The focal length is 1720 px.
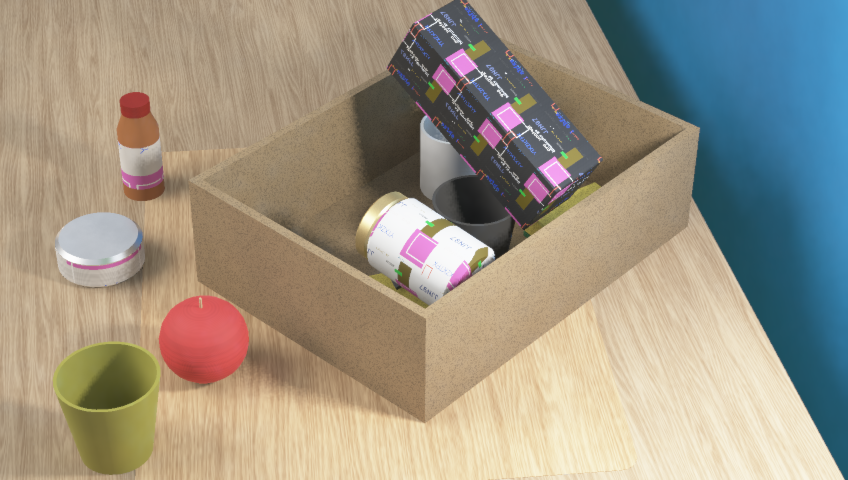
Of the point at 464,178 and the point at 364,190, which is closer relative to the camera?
the point at 464,178

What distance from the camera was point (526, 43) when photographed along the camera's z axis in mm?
2054

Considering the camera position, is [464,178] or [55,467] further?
[464,178]

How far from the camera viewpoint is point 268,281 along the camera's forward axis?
1.594m

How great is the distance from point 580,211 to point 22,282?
1.802ft

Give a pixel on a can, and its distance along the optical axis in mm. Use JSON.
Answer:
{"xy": [100, 250], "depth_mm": 1664}

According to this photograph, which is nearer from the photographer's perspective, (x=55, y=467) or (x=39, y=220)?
(x=55, y=467)

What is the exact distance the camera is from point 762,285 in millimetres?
1869

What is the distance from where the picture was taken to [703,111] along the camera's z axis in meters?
2.003

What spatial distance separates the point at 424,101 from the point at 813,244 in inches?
16.38

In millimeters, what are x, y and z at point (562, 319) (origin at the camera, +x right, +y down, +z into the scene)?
(132, 76, 1638)

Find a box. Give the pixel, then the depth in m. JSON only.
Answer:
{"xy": [493, 112], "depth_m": 1.581}

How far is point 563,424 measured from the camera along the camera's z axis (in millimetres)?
1523

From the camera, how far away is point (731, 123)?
1.912 meters

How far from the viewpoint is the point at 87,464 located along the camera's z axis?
1472 mm

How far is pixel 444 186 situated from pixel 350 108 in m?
0.141

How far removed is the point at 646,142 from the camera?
1.734 metres

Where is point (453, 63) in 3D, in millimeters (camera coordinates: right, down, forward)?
(27, -163, 1591)

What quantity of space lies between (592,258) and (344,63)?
51.0cm
